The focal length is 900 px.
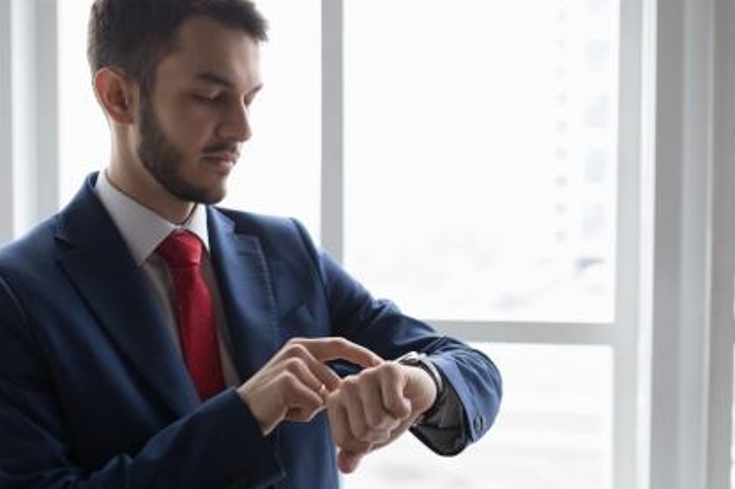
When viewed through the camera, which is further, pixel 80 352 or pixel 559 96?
pixel 559 96

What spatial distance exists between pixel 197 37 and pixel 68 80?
42.3 inches

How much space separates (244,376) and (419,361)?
0.25m

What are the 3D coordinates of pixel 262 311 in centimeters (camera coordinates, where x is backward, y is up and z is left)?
(-134, -10, 16)

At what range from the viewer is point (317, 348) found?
1151 mm

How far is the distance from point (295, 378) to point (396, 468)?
1.19m

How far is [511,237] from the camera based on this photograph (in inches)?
83.7

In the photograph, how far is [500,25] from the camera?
6.93 ft

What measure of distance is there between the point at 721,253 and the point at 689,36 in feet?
1.53

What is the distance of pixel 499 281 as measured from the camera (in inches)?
83.7

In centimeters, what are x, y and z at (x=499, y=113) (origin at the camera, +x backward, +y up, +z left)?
(-212, 31, -31)

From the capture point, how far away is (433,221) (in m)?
2.15

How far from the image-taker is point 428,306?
2.14 m

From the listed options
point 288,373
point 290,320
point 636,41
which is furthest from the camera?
point 636,41

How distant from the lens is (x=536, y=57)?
6.92ft

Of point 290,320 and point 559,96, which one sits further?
point 559,96

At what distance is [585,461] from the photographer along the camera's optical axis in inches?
84.0

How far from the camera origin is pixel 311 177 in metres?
2.16

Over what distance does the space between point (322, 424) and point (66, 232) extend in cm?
47

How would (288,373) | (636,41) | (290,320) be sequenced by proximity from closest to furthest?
(288,373)
(290,320)
(636,41)

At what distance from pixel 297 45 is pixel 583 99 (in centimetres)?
68

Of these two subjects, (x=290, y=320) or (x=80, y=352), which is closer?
(x=80, y=352)

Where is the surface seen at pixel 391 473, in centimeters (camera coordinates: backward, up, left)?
(-218, -56, -6)
